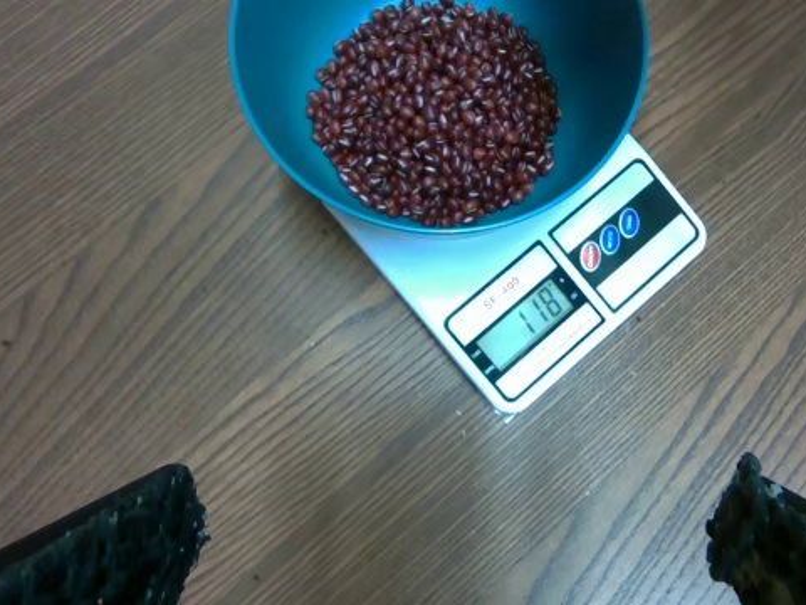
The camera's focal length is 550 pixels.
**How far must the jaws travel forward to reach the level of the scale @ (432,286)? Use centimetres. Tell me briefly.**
Roughly 18.6cm.

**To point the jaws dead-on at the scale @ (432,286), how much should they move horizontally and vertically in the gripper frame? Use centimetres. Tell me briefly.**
The gripper should go 1.9cm to the left and 4.4cm down.

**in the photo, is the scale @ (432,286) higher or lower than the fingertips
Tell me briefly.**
In the photo, the scale @ (432,286) appears higher than the fingertips.

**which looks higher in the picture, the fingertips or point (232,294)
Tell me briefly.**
Point (232,294) is higher in the picture.

